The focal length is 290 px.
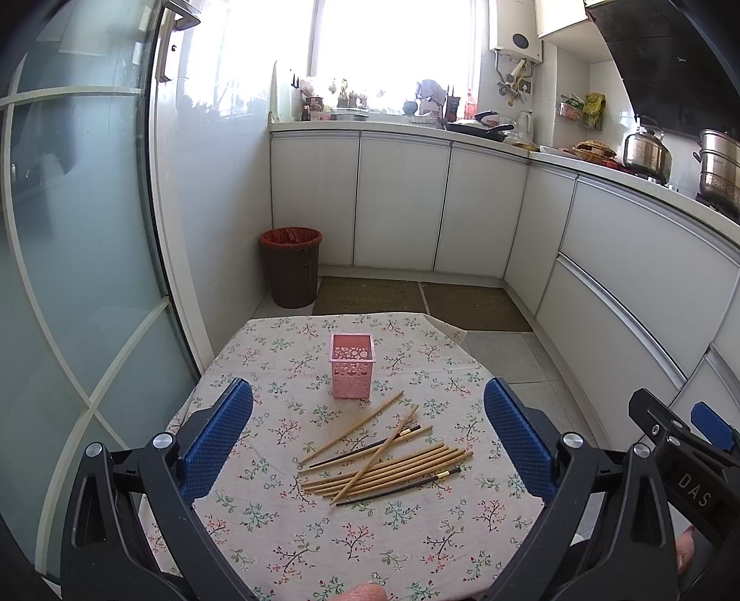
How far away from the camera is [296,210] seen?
1245 mm

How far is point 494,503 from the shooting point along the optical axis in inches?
12.77

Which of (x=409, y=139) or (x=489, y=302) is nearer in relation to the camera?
(x=409, y=139)

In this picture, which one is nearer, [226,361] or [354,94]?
[226,361]

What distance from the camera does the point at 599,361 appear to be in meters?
0.67

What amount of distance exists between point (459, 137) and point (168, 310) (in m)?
1.21

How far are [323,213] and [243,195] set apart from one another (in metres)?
0.41

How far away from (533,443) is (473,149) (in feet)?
4.28

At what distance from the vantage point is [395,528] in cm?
30.0

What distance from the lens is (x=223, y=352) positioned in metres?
0.57

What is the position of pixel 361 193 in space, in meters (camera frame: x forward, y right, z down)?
(1.204, -0.037, -0.484)

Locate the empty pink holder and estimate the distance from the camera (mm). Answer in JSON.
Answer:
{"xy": [352, 365], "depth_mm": 465}

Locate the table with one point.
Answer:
(277, 546)

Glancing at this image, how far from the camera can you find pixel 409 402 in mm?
506

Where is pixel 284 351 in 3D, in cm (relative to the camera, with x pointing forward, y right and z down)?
(60.0, -18.8, 10.6)

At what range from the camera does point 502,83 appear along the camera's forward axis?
124.7 cm

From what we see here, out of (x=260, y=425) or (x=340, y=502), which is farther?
(x=260, y=425)

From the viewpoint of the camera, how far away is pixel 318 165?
3.724ft

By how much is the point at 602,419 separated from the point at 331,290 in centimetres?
124.3
